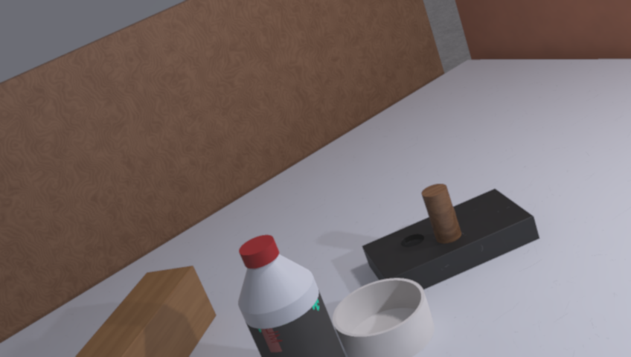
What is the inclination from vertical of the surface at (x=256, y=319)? 0°
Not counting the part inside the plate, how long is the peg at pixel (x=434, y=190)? 2.1 inches
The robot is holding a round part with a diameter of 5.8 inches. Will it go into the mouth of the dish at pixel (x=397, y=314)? nope
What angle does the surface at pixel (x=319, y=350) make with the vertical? 0°
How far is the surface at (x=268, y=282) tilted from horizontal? 55°
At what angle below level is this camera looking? 21°
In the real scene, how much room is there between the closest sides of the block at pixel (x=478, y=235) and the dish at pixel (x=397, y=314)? 0.4 inches
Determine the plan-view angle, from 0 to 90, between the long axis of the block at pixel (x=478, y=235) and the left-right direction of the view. 13°
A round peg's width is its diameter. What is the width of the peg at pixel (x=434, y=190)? 1.0 inches
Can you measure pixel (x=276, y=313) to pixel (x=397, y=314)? 6.2 inches
